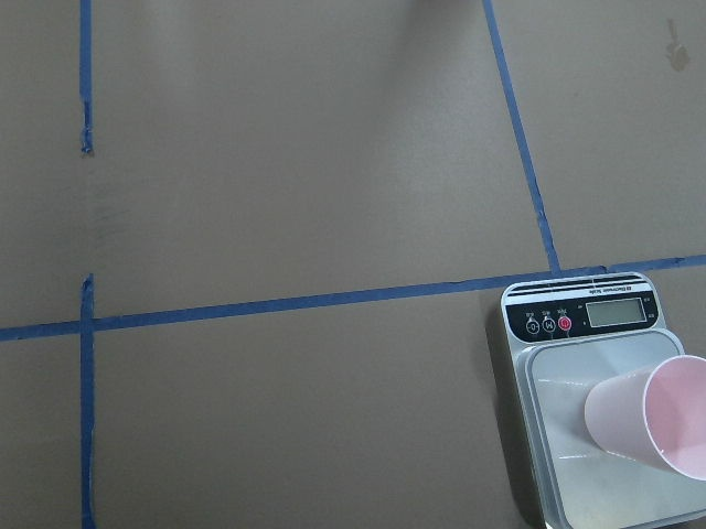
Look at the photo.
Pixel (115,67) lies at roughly four hundred sixty millimetres from the camera.
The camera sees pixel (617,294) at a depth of four hundred forty-nine millimetres.
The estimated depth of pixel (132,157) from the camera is four hundred forty millimetres.
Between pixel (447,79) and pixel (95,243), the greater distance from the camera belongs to pixel (447,79).
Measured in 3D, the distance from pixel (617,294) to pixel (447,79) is two hundred fifty-eight millimetres.
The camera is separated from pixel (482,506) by four hundred four millimetres.
